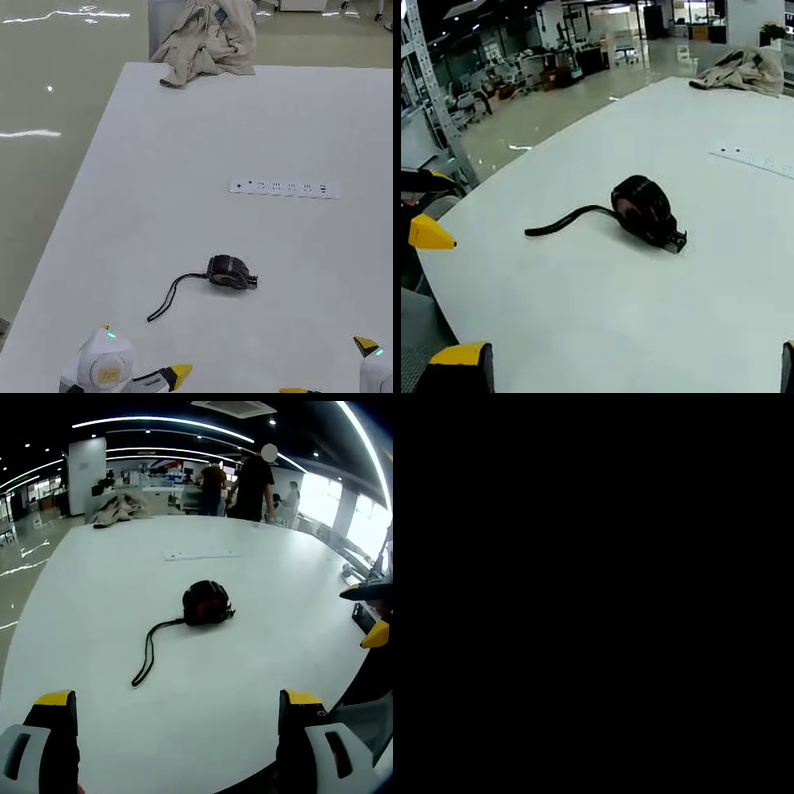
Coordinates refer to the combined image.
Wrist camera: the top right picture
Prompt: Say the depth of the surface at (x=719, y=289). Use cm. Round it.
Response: Somewhere near 28 centimeters.

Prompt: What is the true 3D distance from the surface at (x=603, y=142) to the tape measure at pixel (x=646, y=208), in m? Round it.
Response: About 0.36 meters apart.

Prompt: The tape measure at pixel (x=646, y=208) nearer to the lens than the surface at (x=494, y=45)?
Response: yes

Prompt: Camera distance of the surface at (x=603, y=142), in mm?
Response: Somewhere near 655 millimeters.

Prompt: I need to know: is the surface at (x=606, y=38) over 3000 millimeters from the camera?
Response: yes

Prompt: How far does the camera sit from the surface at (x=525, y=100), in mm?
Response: 4468 millimeters or so.

